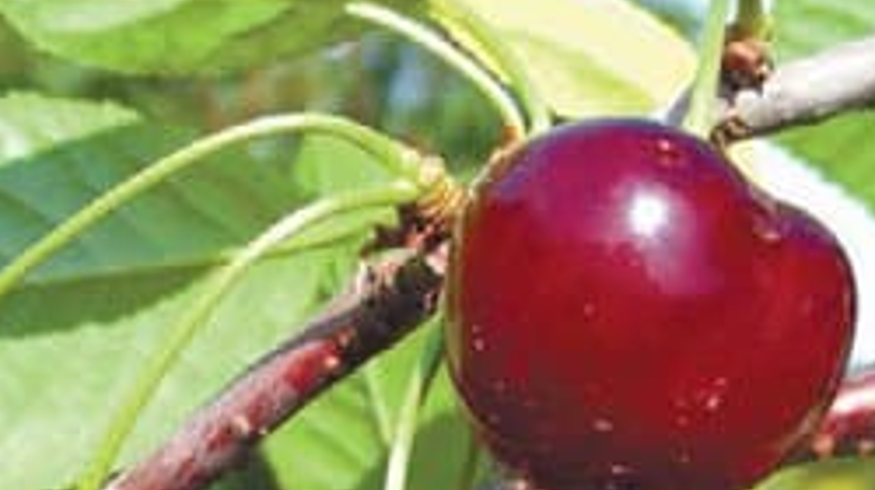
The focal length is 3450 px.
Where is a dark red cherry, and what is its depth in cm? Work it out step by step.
Location: (642, 316)
Endpoints: (460, 225), (820, 411)
Span in pixels = sqrt((820 - 460)**2 + (411 - 225)**2) = 405 px
Real span ~ 2.3 cm
Depth = focal length * real span / span in pixels = 3450 * 2.3 / 405 = 19.6 cm
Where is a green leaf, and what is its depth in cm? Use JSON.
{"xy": [64, 306], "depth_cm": 25.7}
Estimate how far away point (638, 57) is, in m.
0.261
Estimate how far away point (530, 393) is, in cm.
19.4
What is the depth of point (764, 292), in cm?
19.4
